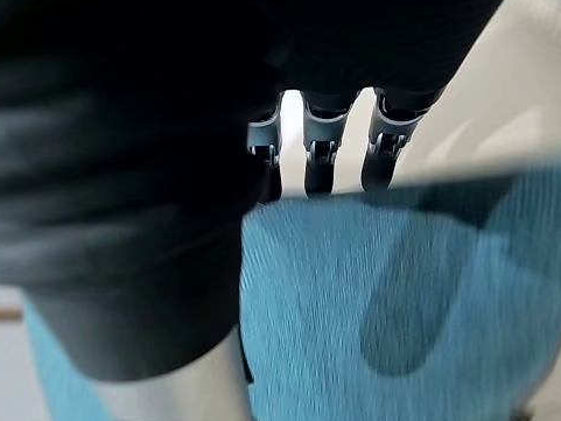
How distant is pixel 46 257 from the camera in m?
0.048

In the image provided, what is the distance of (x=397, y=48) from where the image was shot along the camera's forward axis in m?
0.066

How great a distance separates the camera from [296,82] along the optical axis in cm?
7.0

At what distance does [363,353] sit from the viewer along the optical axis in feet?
0.370

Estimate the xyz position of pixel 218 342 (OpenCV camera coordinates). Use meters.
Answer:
(-0.011, 0.023, 0.062)

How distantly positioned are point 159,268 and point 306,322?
0.074 metres

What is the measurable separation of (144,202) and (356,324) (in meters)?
0.088

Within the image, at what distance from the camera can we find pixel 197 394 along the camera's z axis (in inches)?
2.43

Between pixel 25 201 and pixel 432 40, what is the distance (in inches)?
2.77

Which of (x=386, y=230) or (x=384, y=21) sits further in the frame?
(x=386, y=230)

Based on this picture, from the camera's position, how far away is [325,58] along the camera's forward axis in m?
0.064

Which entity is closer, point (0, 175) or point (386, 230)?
point (0, 175)

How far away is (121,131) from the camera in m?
0.044

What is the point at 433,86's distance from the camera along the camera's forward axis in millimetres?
83

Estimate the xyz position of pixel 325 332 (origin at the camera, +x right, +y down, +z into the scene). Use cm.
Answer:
(1.5, 4.1, 11.4)

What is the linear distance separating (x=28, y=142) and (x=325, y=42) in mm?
45

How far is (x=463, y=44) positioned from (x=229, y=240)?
61 mm

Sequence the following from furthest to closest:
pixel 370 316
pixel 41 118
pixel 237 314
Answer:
1. pixel 370 316
2. pixel 237 314
3. pixel 41 118

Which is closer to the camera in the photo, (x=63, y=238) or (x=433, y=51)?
(x=63, y=238)

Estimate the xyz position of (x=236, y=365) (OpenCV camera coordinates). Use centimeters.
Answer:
(-0.8, 3.0, 6.7)

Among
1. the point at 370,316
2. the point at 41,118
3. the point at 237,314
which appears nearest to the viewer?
the point at 41,118

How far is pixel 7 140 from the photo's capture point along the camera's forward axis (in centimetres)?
4.2
